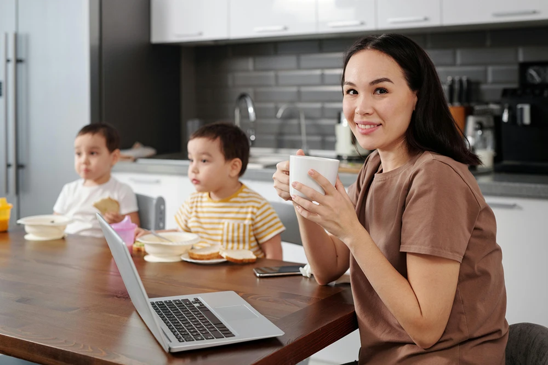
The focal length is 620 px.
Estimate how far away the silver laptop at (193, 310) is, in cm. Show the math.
Endpoints: (102, 232), (283, 335)
Physical size ≈ 37.2 cm
Apparent size = √((283 − 102)² + (335 − 232)²) = 208 px
Distance = focal length × physical size / apparent size = 620 × 37.2 / 208 = 110.9 cm
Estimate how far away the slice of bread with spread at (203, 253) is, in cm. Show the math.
Endpoints: (187, 252), (221, 248)
Physical size ≈ 9.0 cm
Apparent size = √((221 − 187)² + (252 − 248)²) = 34 px
Distance = focal length × physical size / apparent size = 620 × 9.0 / 34 = 164.1 cm
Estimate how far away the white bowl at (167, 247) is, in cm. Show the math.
Endpoints: (137, 240), (199, 237)
Physical size ≈ 16.5 cm
Apparent size = √((199 − 137)² + (240 − 237)²) = 62 px
Distance = focal length × physical size / apparent size = 620 × 16.5 / 62 = 165.0 cm
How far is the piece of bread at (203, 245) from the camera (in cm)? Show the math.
Endpoints: (192, 248), (213, 244)
Physical size ≈ 6.7 cm
Apparent size = √((213 − 192)² + (248 − 244)²) = 21 px
Distance = focal length × physical size / apparent size = 620 × 6.7 / 21 = 197.8 cm
